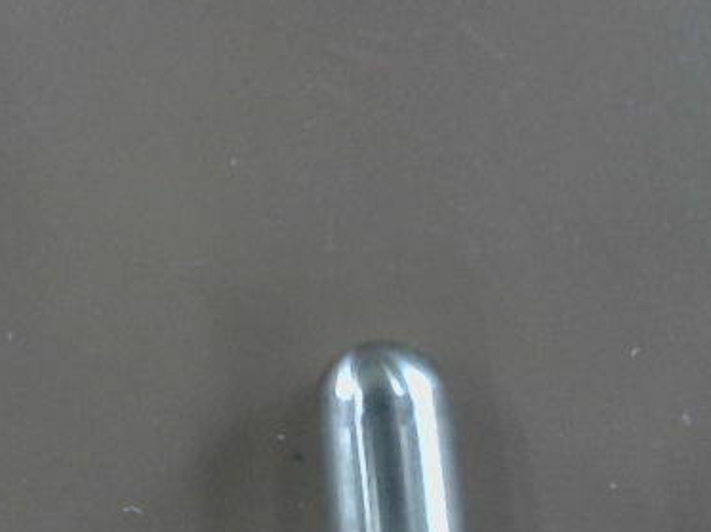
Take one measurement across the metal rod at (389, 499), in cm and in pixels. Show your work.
Actual span ≈ 2.4 cm
Endpoints: (329, 505), (458, 493)
Apparent span = sqrt((458 - 329)^2 + (505 - 493)^2) = 130 px
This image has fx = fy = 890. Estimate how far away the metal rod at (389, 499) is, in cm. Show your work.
Distance = focal length * actual span / apparent span = 890 * 2.4 / 130 = 16.4 cm
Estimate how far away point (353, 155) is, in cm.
17.4
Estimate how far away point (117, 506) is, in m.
0.170
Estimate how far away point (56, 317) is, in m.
0.175
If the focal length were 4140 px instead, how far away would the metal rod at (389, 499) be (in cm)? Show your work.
Distance = focal length * actual span / apparent span = 4140 * 2.4 / 130 = 76.4 cm
